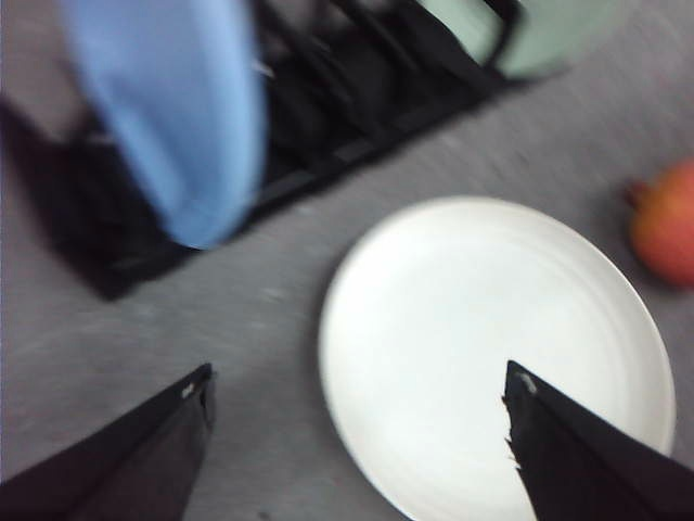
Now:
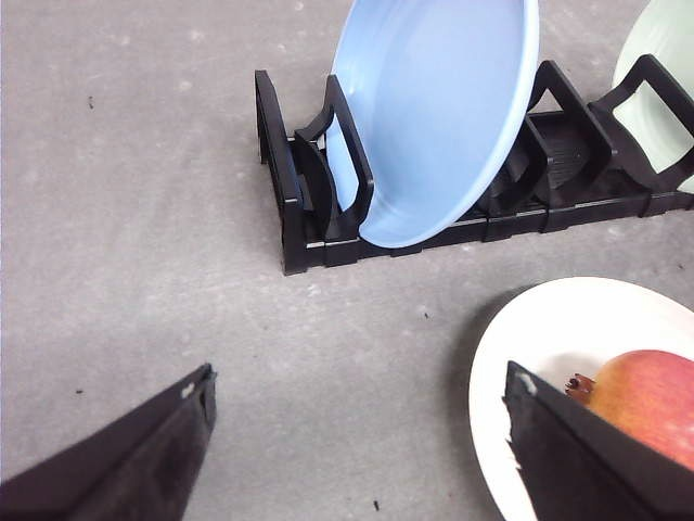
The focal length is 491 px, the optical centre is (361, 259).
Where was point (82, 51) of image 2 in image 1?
out of view
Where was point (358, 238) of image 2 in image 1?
[169, 243]
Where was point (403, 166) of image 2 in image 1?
[193, 150]
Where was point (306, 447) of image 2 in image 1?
hidden
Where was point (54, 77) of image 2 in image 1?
out of view
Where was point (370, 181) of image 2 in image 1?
[147, 190]
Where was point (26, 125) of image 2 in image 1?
out of view
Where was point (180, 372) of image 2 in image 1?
[21, 455]
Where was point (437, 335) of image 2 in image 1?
[291, 316]
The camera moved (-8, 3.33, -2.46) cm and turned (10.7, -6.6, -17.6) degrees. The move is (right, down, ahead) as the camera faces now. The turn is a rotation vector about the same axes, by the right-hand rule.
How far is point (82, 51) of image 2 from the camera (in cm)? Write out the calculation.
Same point in image 1: out of view, so can't triangulate
Depth by eye ≈ 45.1 cm
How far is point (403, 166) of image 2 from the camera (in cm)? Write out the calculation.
Same point in image 1: (193, 150)
Lens distortion: small
Without the rotation = (193, 150) rotated by (-10.7, 6.6, 17.6) degrees = (282, 209)
Shift in x = 282 − 403 = -121 px
Pixels from centre = 282 − 361 = -79 px
Depth = (focal length × move right − pixels from centre × move ahead) / shift = (491 × (-8) − (-79) × (-2.46)) / (-121) = (-3928 − 194.34) / (-121) = -4122.34 / (-121) = 34.1 cm
